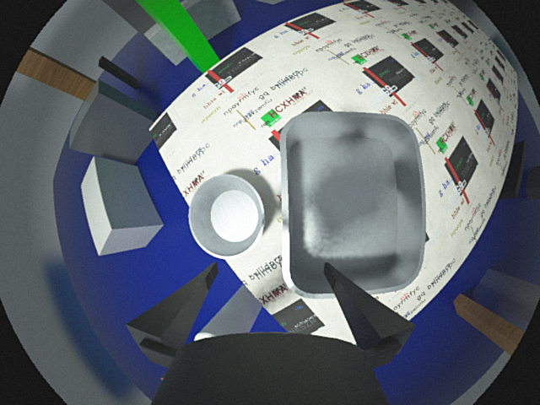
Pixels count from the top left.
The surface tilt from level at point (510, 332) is 90°.
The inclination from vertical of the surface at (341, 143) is 90°.
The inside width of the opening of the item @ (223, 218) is 4 inches.
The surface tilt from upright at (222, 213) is 90°.
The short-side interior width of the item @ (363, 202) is 6 inches.
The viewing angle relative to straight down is 11°.
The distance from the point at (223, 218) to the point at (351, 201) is 8 inches.
